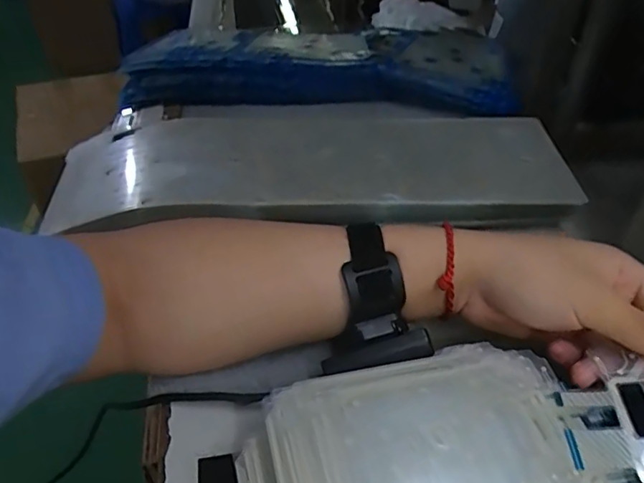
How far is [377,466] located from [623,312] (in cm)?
15.7

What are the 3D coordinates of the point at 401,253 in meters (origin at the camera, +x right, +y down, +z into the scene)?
(0.050, 0.007, 0.325)

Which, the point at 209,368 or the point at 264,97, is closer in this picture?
the point at 209,368

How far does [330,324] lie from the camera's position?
339mm

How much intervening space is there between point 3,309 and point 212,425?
0.469 ft

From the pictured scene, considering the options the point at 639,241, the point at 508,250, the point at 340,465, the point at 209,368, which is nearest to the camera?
the point at 340,465

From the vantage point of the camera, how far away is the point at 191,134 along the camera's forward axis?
0.468m

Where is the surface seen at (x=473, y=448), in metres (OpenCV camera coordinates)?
(0.076, 0.104, 0.261)

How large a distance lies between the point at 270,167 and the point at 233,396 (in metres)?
0.199

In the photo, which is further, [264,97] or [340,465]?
[264,97]

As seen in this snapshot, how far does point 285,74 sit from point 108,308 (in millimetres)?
397

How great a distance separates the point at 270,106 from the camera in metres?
0.621

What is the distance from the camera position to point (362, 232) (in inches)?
13.29

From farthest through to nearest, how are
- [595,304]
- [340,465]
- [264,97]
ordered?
[264,97]
[595,304]
[340,465]

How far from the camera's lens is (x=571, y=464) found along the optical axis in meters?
0.257

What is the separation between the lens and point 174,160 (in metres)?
0.437

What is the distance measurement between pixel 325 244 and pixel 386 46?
420mm

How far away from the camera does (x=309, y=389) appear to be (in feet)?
0.947

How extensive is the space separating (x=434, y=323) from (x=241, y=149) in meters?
0.220

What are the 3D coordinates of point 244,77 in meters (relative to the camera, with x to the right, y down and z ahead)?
(-0.095, -0.202, 0.637)

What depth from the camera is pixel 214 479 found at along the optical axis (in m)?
0.312

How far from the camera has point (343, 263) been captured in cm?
32.1

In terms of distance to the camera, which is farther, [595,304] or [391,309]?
[391,309]
